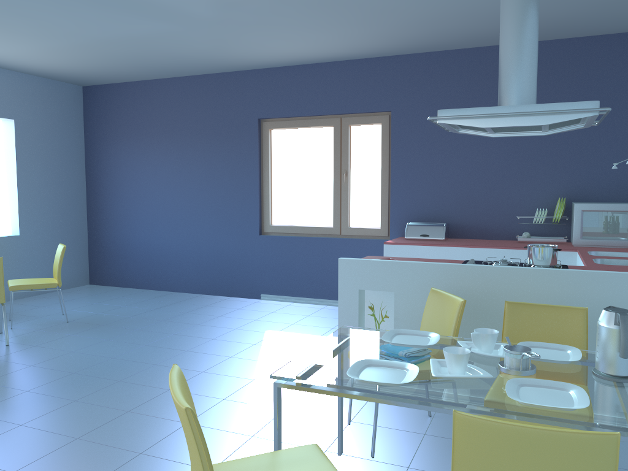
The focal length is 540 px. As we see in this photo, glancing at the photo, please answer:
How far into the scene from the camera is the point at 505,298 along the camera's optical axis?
2905mm

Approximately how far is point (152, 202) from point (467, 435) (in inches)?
228

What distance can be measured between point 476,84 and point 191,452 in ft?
14.6

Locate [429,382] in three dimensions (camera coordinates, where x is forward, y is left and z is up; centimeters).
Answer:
(175, -37, -47)

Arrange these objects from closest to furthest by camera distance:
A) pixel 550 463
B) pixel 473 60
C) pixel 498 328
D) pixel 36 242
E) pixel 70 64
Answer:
pixel 550 463
pixel 498 328
pixel 473 60
pixel 70 64
pixel 36 242

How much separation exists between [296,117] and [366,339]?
3898 millimetres

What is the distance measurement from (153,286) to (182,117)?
2054mm

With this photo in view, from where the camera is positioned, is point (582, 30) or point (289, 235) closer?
point (582, 30)

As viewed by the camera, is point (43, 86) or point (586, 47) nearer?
point (586, 47)

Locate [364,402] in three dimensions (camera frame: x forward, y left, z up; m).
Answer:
(3.11, -0.29, -0.95)

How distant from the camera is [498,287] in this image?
9.56 ft

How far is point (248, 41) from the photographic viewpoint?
474 cm

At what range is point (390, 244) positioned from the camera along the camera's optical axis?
478 centimetres

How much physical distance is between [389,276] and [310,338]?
1498mm

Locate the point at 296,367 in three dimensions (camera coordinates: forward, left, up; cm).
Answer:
(191, 6, -46)

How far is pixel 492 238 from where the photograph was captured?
5.01 meters

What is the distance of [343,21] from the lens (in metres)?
4.19

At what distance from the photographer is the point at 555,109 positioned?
9.05 ft

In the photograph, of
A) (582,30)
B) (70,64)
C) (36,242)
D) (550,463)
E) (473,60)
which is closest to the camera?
(550,463)

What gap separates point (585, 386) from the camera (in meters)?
1.72

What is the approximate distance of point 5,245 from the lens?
5.89 meters

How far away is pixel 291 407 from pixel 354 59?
3624 mm
